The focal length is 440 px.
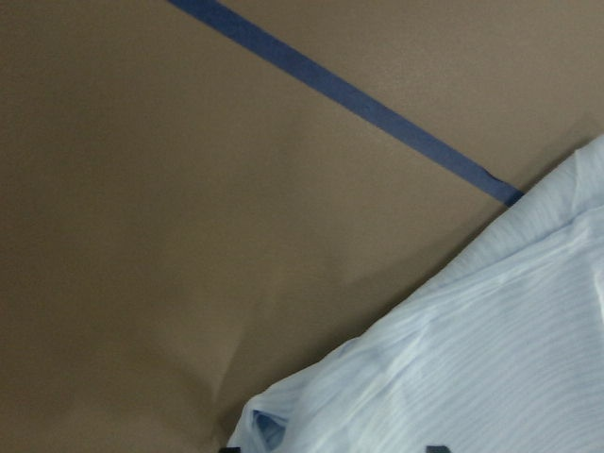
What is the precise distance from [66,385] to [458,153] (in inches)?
7.25

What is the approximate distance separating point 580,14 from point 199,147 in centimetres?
20.8

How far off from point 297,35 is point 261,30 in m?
0.014

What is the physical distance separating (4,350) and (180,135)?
92mm

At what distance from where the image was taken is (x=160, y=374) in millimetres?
161

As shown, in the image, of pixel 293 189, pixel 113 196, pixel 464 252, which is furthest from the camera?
pixel 464 252

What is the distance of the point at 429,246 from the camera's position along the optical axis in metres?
0.199

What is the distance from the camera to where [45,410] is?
14.8 cm

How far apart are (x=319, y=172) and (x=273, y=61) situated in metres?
0.046

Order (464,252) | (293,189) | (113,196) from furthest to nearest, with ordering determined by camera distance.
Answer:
(464,252)
(293,189)
(113,196)

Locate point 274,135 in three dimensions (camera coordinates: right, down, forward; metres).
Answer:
(-0.011, -0.036, 0.169)

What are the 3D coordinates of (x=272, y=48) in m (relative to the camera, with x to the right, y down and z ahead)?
(-0.012, -0.069, 0.168)

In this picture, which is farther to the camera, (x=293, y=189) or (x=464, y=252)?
(x=464, y=252)

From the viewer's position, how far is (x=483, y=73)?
0.672 ft

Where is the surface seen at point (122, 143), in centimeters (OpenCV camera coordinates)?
(-6.2, -2.9, 15.1)

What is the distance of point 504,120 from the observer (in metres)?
0.210

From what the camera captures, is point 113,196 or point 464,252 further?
point 464,252

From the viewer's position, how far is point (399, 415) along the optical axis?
7.53 inches

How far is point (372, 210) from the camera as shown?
0.609ft

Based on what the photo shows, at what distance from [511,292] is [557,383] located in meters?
0.058

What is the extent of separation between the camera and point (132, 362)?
15.8 cm

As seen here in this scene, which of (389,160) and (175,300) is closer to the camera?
(175,300)

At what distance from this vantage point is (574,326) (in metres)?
0.225
